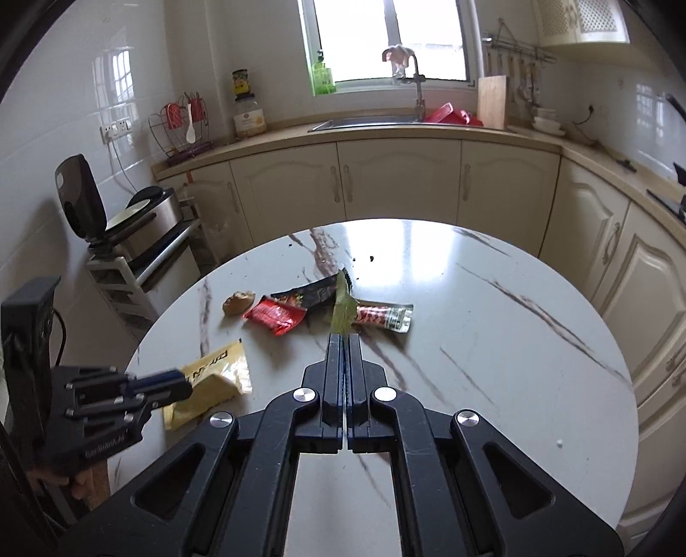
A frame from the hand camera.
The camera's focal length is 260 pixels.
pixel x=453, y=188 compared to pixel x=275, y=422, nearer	Pixel x=275, y=422
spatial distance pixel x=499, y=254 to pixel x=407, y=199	63.1 cm
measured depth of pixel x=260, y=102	117.5 cm
